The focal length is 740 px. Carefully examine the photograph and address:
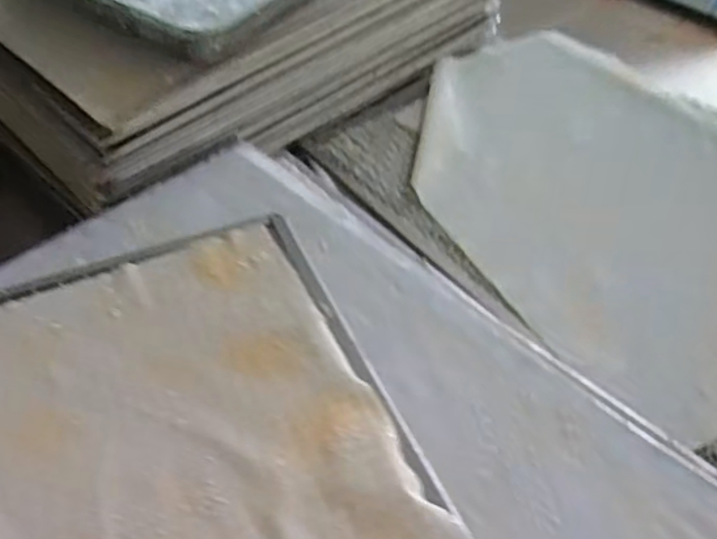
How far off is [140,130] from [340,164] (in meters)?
0.25

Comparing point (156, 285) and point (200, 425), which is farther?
point (156, 285)

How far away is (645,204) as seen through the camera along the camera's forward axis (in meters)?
0.83

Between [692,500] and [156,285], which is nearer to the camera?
[692,500]

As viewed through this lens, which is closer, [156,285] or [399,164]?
[156,285]

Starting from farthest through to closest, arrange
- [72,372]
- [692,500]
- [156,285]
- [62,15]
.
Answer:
[62,15], [156,285], [72,372], [692,500]

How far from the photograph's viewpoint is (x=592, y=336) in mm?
706

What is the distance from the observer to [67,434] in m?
0.53

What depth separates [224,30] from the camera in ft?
2.49

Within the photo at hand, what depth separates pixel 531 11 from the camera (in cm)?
277.9

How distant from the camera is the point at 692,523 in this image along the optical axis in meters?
0.49

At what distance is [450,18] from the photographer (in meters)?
1.02

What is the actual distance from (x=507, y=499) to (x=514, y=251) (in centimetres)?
32.9

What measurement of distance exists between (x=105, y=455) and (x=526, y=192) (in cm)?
54.3

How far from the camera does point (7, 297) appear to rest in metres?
0.64

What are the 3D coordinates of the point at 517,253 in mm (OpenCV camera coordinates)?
(159, -12, 788)

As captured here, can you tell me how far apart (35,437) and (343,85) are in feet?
1.93

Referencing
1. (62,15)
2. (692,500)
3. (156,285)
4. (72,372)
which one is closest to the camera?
(692,500)

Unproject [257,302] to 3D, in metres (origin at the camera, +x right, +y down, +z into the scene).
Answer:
(-0.089, 0.030, 0.626)

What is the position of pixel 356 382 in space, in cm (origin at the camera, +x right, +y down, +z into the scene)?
(-0.3, 8.6, 54.7)

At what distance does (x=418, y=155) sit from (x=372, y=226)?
0.671ft

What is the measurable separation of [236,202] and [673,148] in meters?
0.50

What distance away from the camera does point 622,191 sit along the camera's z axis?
0.84 m
